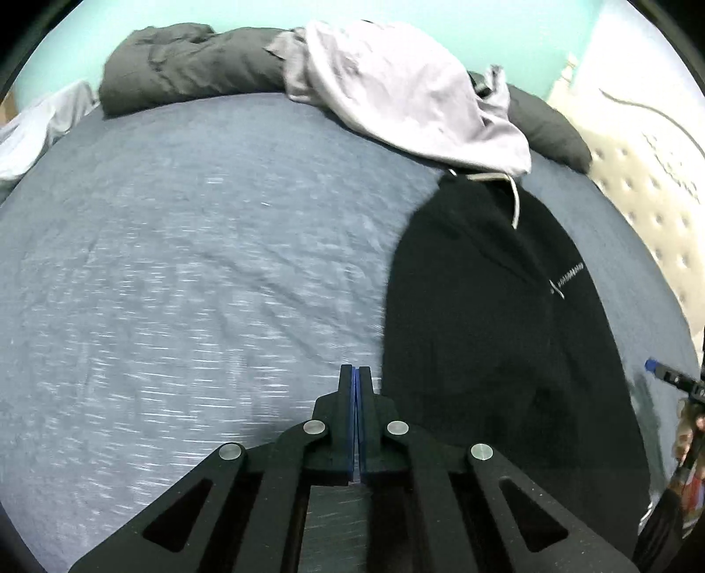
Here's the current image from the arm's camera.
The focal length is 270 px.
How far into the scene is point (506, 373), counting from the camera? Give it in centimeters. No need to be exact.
20 cm.
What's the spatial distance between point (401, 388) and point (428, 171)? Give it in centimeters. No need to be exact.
35 cm.
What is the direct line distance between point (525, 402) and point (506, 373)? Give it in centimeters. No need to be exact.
3 cm.
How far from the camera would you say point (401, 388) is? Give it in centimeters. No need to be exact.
18 cm.
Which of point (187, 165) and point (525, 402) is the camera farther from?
Point (187, 165).
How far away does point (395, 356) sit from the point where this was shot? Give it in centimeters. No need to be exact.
20 cm.
